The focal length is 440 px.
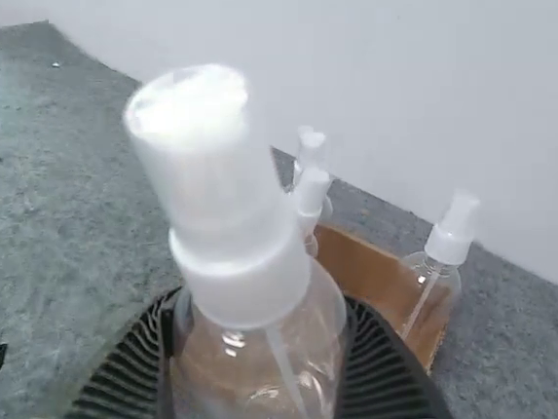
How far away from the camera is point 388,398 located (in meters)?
0.085

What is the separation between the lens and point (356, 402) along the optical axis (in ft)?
0.277

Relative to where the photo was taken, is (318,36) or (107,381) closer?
(107,381)

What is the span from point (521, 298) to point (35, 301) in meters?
0.400

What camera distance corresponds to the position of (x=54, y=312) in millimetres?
311

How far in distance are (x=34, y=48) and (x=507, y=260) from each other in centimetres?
63.1

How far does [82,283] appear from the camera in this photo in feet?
1.089

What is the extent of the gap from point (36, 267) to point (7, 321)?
0.155ft

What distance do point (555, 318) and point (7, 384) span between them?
0.427 metres

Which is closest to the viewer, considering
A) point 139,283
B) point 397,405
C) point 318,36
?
point 397,405

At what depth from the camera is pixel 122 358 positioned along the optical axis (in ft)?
0.310

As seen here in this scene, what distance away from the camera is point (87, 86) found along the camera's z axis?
21.21 inches

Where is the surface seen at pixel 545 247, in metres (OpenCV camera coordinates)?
(0.259, 0.036, 0.430)

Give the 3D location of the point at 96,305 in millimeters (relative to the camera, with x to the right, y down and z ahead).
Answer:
(-133, 70, 321)

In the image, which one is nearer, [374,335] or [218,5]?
[374,335]

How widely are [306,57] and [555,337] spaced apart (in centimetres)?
34.5

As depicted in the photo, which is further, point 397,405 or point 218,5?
point 218,5

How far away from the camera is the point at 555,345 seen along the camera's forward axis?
0.365m

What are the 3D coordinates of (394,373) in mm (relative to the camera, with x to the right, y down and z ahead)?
(24, 34, 91)

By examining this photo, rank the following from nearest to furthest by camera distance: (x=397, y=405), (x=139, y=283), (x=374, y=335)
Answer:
(x=397, y=405) < (x=374, y=335) < (x=139, y=283)

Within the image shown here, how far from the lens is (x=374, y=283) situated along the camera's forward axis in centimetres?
36.7

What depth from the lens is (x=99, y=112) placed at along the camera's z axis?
0.502m

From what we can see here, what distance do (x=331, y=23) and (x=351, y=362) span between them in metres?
0.394
